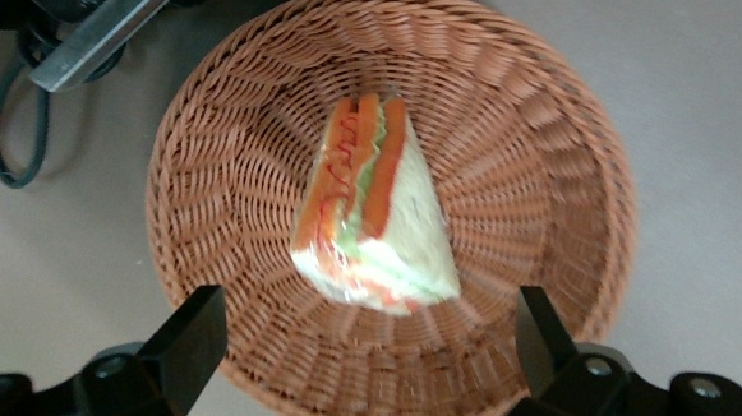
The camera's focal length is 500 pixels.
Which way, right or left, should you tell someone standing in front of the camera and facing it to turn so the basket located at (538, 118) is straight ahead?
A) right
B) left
B) left
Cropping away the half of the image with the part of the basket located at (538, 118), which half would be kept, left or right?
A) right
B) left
B) left
